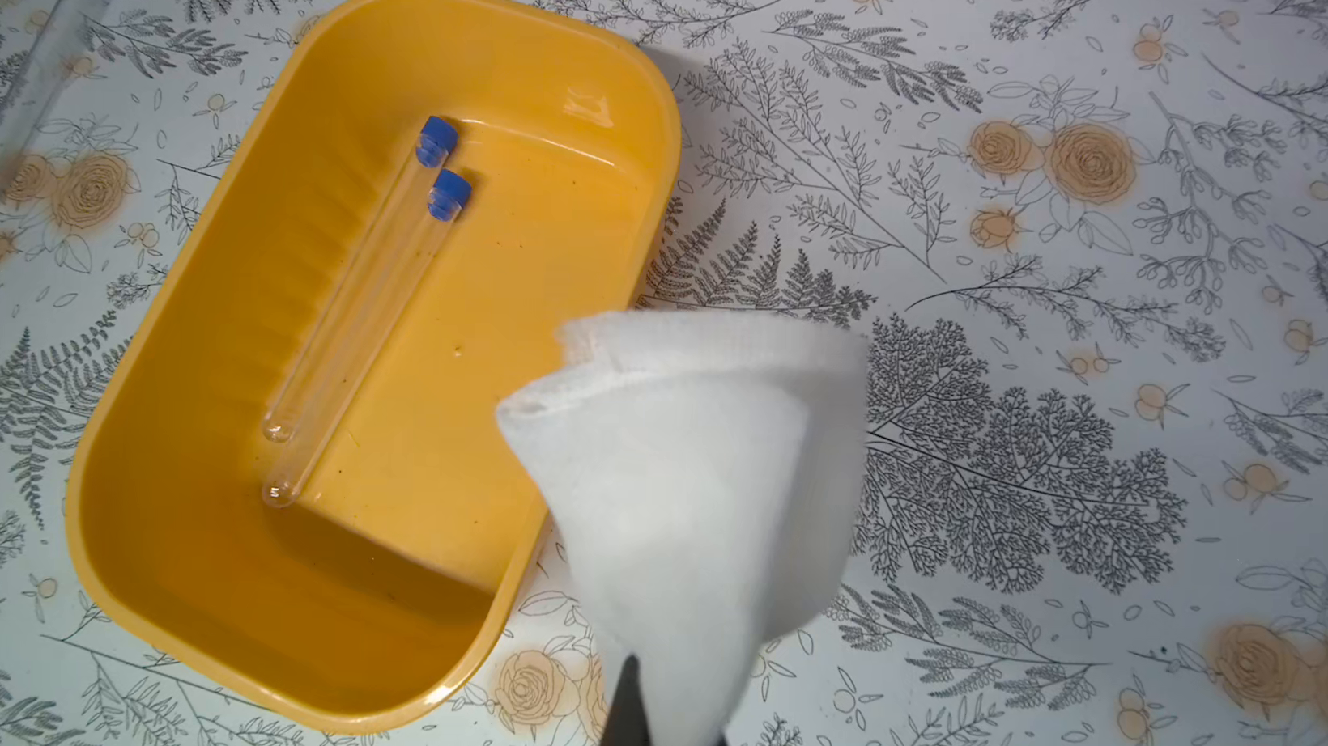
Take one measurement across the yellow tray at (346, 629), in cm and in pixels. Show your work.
Real size: about 24.8 cm
Edge pixels: (231, 688), (501, 0)
Size in pixels = sqrt((501 - 231)^2 + (688 - 0)^2) = 739 px
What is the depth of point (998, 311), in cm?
24.3
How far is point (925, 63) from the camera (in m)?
0.271
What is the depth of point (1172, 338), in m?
0.235
